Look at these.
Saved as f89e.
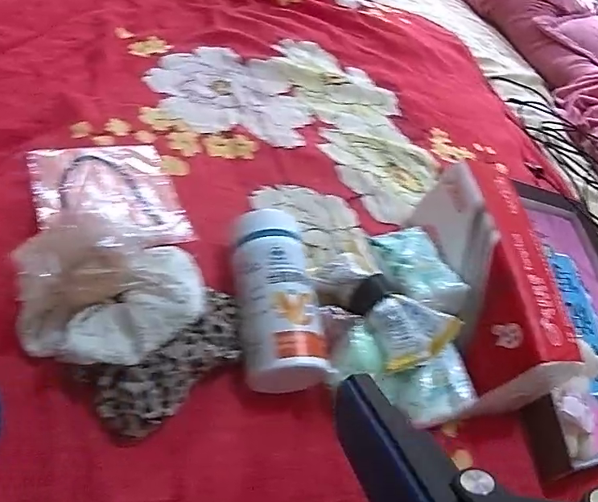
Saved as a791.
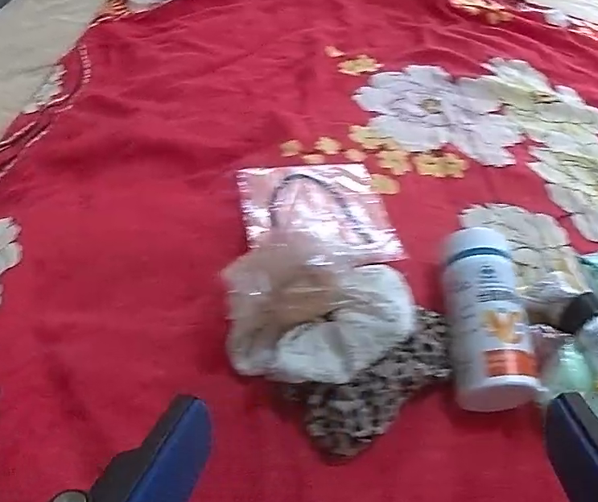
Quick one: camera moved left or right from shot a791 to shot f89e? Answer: Right
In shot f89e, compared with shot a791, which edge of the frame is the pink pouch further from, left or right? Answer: Right
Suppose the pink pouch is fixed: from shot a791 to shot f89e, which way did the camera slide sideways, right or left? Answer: Right
